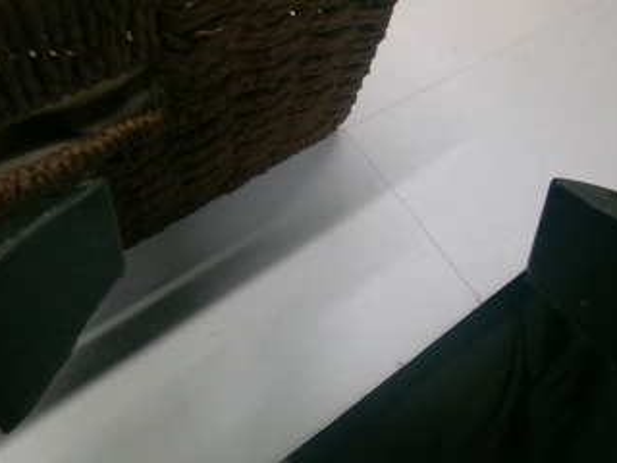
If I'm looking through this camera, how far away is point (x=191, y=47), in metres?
0.101
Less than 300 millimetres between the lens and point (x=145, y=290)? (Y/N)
Y
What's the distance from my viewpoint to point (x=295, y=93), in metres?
0.155
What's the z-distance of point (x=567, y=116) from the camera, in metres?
0.246
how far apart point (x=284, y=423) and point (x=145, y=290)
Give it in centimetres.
7.5
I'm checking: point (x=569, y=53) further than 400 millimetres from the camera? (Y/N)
N
